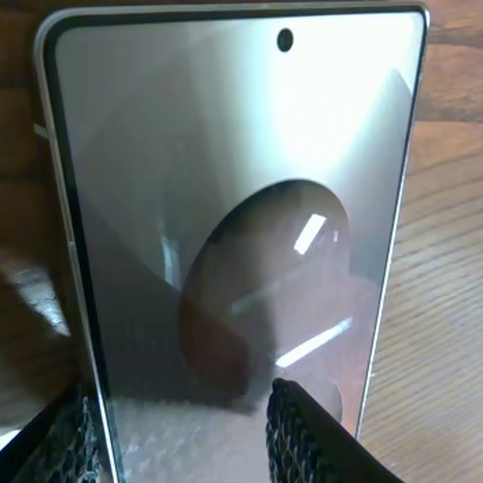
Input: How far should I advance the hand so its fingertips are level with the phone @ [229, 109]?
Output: 0.009 m forward.
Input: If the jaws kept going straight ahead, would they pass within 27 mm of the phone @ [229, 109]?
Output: no
